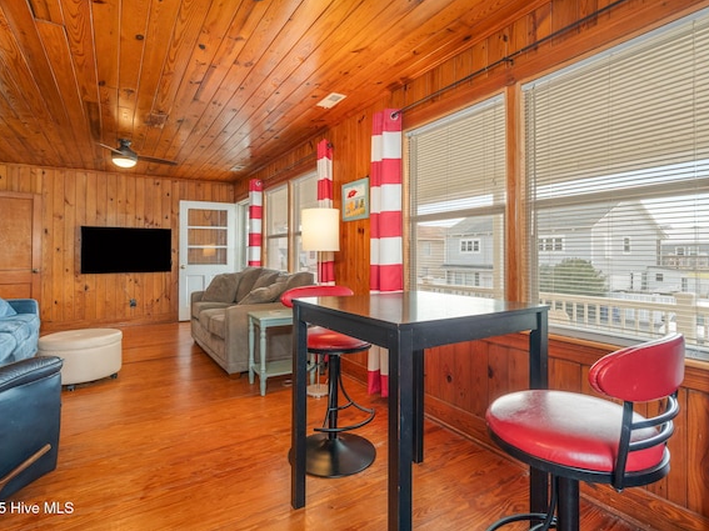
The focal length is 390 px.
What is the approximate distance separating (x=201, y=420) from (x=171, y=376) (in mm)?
1094

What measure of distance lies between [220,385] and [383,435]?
1.56 meters

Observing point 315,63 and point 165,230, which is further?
point 165,230

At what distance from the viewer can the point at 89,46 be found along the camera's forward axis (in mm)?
2377

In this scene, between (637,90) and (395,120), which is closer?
(637,90)

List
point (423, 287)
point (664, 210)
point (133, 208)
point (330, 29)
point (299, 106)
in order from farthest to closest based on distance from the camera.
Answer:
point (133, 208) → point (299, 106) → point (423, 287) → point (330, 29) → point (664, 210)

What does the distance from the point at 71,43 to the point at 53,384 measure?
1.95 meters

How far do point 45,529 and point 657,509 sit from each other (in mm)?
2377

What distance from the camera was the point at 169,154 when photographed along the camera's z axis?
4.94 metres

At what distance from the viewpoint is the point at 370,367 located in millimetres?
2876

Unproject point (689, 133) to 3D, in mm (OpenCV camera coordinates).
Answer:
(1290, -510, 1487)

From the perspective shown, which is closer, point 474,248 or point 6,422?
point 6,422

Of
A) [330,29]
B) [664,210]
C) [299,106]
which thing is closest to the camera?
[664,210]

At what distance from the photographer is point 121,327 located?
232 inches

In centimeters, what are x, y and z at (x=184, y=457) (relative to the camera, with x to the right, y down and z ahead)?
(-89, 101, 207)

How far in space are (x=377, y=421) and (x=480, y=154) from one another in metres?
1.79

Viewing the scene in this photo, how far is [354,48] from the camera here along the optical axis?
94.6 inches

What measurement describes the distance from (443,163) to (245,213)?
4.94 metres

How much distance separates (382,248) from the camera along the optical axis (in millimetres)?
2851

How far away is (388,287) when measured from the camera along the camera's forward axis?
2.81 meters

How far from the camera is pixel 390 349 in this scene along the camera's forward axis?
43.4 inches

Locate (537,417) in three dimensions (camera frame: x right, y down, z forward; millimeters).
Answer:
(475, 396, 1011)

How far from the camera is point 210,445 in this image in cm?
221
